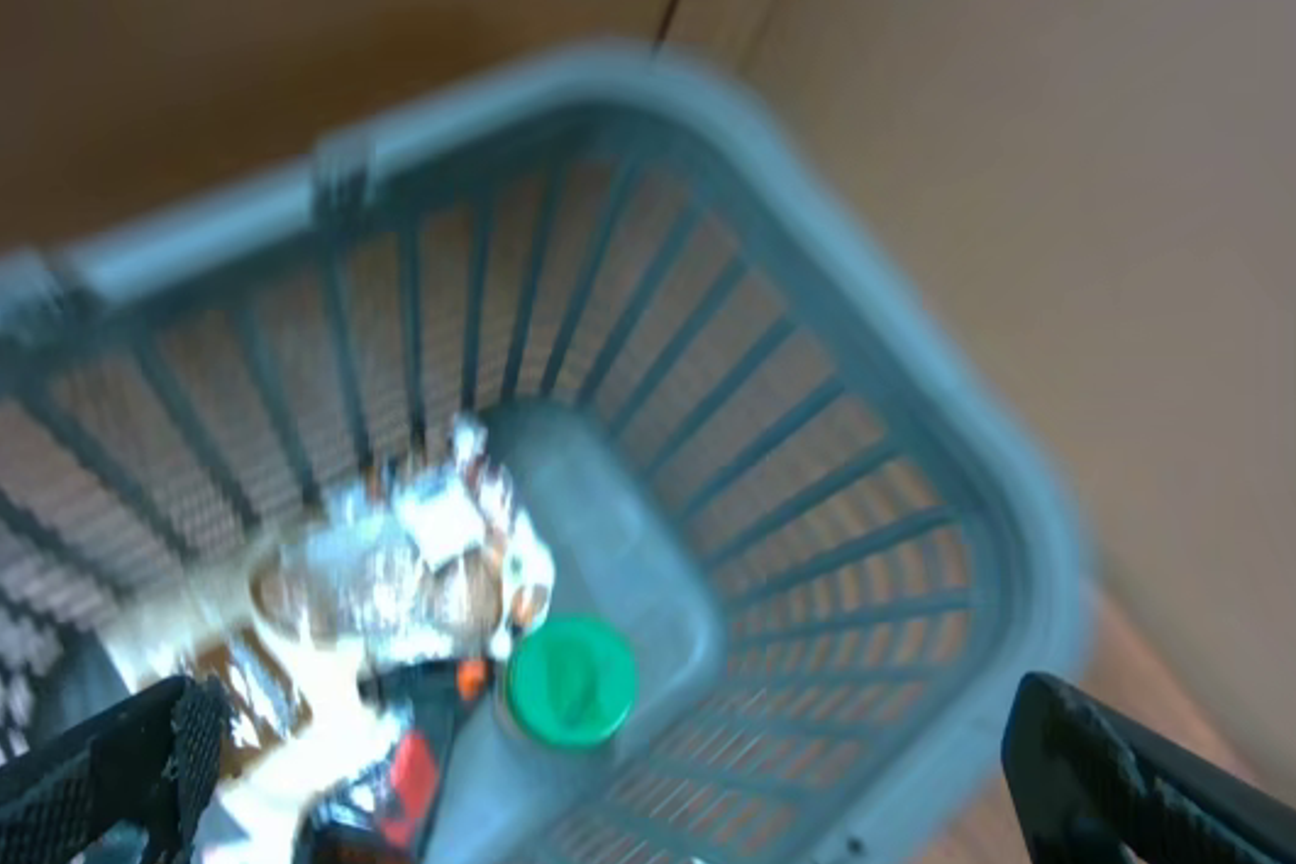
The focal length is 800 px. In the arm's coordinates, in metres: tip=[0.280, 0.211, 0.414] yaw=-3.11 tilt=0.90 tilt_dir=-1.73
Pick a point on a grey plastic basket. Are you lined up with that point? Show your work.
Grey plastic basket: pixel (557, 255)
Where the gripper would land, going straight down: (449, 776)
Gap right in the image ≈ 0.027 m
Gap up in the image ≈ 0.253 m
Image right, in the arm's axes = (cos(yaw), sin(yaw)) = (cos(-3.11), sin(-3.11)) = (-1.000, -0.032)
Image up, in the arm's axes = (-sin(yaw), cos(yaw)) = (0.032, -1.000)
Move = gap right · image right + gap up · image up = 0.027 · (-1.000, -0.032) + 0.253 · (0.032, -1.000) = (-0.019, -0.254) m
Goal = tip + move = (0.280, 0.211) + (-0.019, -0.254) = (0.261, -0.043) m
Distance to move = √((-0.019)² + (-0.254)²) = 0.255 m
Lined up (within 0.02 m)? 0.255 ≥ 0.02, so no
